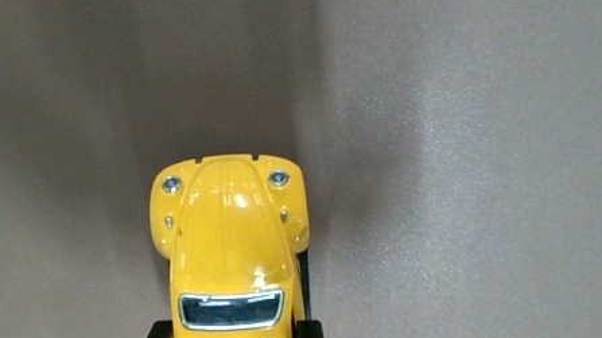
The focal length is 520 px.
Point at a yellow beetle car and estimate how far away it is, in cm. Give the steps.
Location: (229, 214)
Edges: (173, 309), (305, 295)
Apparent size = √((305 - 173)² + (309 - 295)²) = 133 px
Actual size ≈ 3.8 cm
Depth = focal length × actual size / apparent size = 520 × 3.8 / 133 = 14.9 cm
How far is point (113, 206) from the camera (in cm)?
17.6
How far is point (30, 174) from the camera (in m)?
0.175
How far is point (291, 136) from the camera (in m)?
0.165
